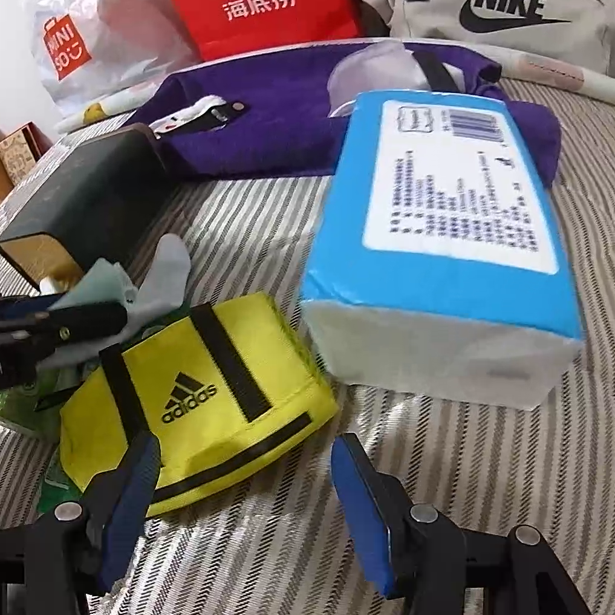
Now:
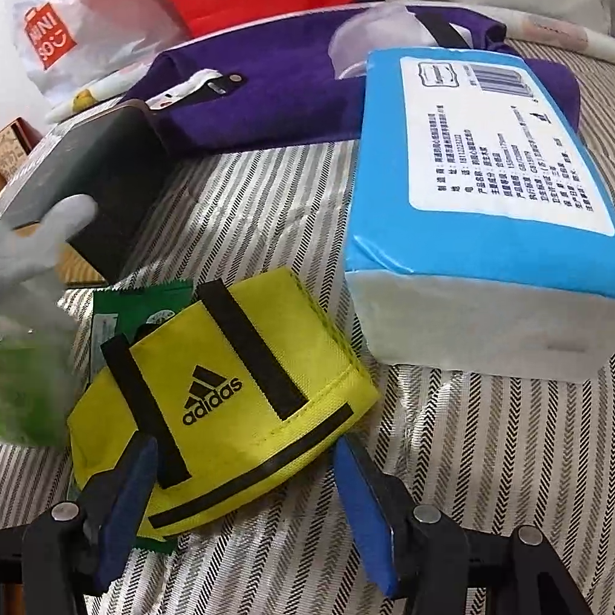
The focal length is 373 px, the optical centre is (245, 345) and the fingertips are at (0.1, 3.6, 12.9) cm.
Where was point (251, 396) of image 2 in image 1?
[224, 401]
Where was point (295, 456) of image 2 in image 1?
[256, 456]
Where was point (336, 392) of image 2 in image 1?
[297, 401]
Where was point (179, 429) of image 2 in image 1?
[158, 426]
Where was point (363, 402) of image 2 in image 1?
[322, 413]
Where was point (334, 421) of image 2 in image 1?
[294, 426]
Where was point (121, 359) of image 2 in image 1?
[114, 362]
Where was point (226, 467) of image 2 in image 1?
[195, 462]
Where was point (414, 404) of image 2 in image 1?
[367, 421]
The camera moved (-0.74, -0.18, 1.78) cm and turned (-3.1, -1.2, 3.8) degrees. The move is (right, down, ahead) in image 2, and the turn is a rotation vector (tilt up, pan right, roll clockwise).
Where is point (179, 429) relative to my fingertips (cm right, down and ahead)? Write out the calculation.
Match in image 1: (158, 426)
Lens distortion: too large to triangulate
Depth by eye ≈ 12.7 cm
Right of the camera = (x − centre x) × depth ÷ focal length = (179 − 245) × 12.7 ÷ 373 = -2.2 cm
Down from the camera = (y − centre y) × depth ÷ focal length = (429 − 345) × 12.7 ÷ 373 = 2.9 cm
Offset = (right, down, depth) − fingertips = (-2.2, 2.9, 12.7) − (0.1, 3.6, 12.9) = (-2.3, -0.7, -0.2) cm
Between the fingers? maybe
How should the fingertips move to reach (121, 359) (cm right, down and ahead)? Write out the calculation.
Match in image 1: (114, 362)
Lens distortion: small
Without the rotation = (114, 362) rotated by (3.1, 1.2, -3.8) degrees = (124, 350)
Shift in y = 350 − 359 = -9 px, too small to triangulate
Depth by eye ≈ 14.6 cm
Right of the camera ≈ -5.1 cm
Down from the camera ≈ 0.6 cm
Offset = (right, down, depth) − fingertips = (-5.1, 0.6, 14.6) − (0.1, 3.6, 12.9) = (-5.2, -3.0, 1.7) cm
Between the fingers? no
